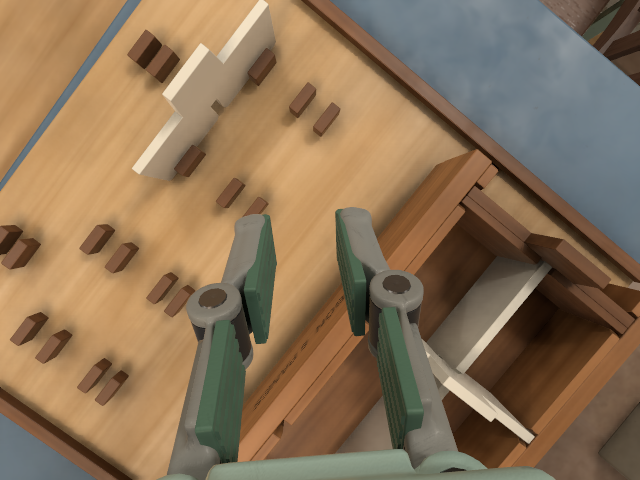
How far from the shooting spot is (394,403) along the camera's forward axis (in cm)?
8.2

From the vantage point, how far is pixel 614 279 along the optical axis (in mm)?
285

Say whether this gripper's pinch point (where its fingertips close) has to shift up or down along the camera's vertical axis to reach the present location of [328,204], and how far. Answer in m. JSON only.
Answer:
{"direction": "up", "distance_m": 0.034}

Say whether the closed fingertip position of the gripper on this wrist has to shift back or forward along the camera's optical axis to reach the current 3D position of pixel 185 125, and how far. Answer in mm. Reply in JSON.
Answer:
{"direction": "forward", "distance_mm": 92}

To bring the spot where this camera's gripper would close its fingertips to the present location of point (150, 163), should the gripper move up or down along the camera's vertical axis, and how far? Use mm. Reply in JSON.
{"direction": "up", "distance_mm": 54}

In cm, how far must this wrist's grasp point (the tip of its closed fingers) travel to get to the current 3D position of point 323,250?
14.1

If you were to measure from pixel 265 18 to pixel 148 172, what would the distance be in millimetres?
119

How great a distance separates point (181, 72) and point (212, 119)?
0.07 metres

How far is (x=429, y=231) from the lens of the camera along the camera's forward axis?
209mm

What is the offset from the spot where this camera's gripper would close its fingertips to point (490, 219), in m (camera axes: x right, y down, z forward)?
(0.103, -0.019, 0.074)

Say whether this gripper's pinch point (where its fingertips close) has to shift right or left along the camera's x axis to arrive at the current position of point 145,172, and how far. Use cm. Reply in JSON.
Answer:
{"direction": "left", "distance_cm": 10.2}

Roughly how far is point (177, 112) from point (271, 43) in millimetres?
91

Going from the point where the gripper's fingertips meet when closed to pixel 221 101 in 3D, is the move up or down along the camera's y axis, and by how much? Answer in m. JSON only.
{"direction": "up", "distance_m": 0.102}

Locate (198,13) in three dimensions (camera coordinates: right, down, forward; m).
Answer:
(-0.087, -0.162, 0.261)

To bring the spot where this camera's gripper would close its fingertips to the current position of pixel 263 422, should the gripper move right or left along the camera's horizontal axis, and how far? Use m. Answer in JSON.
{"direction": "left", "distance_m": 0.028}

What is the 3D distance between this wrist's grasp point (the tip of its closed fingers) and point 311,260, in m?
0.14

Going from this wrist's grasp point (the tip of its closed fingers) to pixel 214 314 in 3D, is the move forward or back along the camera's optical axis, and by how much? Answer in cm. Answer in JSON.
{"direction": "back", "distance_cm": 4.0}

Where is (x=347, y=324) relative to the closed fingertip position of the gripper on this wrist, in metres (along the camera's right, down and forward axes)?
(0.021, 0.042, 0.076)

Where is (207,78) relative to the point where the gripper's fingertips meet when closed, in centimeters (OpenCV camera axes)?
(-6.0, -10.1, 7.5)

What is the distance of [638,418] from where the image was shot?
1127mm
